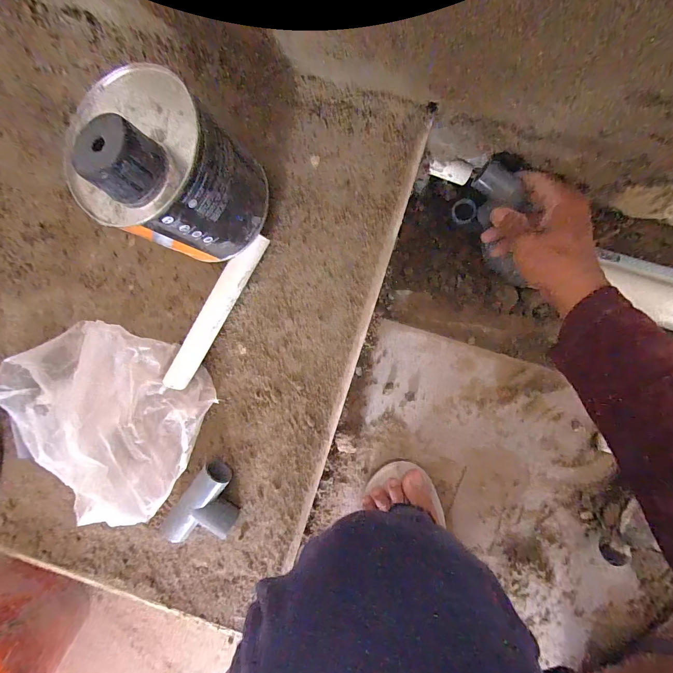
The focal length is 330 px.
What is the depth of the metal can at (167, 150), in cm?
23.7
